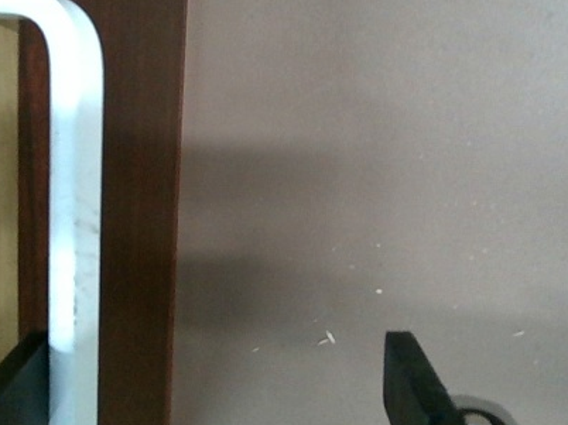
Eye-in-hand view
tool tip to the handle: 4.1 inches
